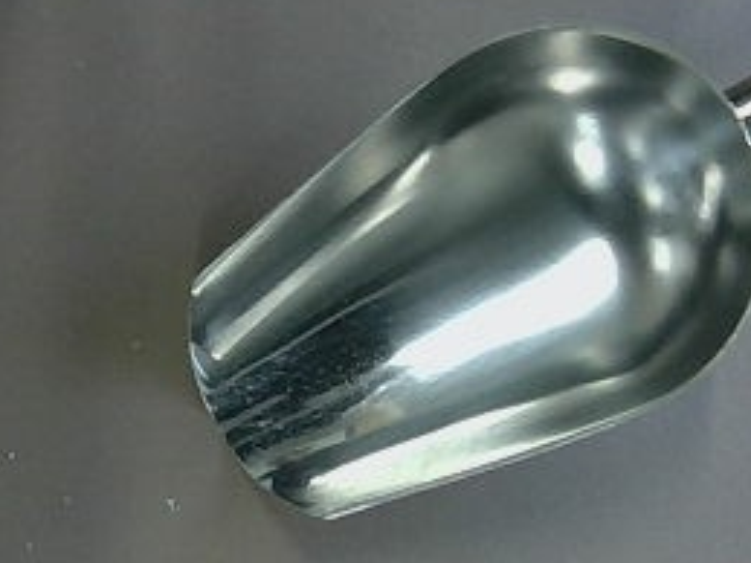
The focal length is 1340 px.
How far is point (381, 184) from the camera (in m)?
0.334
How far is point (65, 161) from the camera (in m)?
0.361
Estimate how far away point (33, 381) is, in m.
0.357
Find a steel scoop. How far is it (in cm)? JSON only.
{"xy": [534, 251], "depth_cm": 33.8}
